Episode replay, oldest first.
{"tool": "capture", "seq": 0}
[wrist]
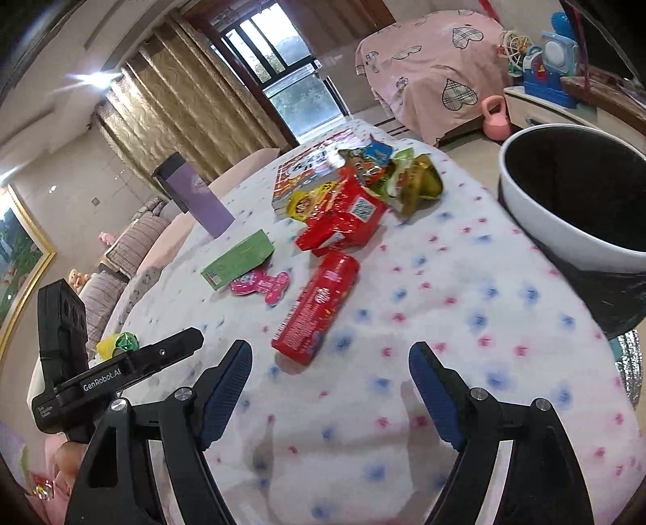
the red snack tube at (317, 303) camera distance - 0.18 m.
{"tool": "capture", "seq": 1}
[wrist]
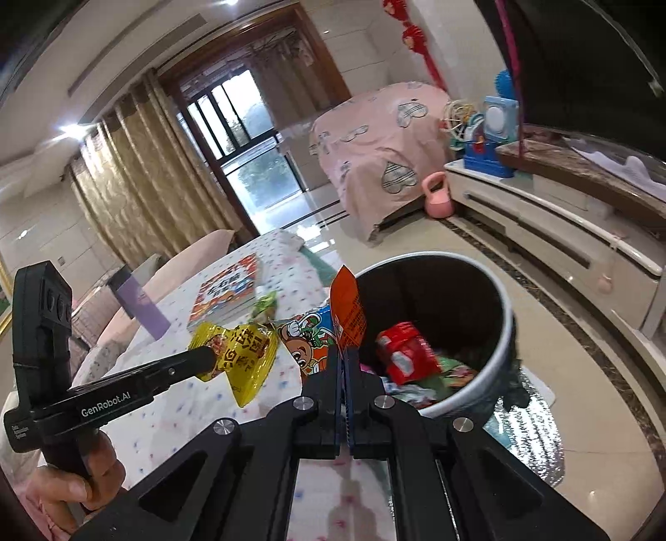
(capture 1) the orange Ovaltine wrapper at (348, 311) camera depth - 0.15 m.
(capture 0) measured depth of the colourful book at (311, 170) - 0.35 m.
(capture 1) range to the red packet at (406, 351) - 0.27 m.
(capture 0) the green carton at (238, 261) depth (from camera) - 0.27 m.
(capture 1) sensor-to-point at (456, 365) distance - 0.28 m.
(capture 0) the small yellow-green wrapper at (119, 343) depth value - 0.34 m.
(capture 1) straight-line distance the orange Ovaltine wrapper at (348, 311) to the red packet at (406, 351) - 0.15 m.
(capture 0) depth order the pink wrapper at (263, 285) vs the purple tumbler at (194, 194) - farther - The purple tumbler.
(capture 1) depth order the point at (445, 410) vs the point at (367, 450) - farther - The point at (445, 410).
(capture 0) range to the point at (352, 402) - 0.14 m.
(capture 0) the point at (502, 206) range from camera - 0.17 m.
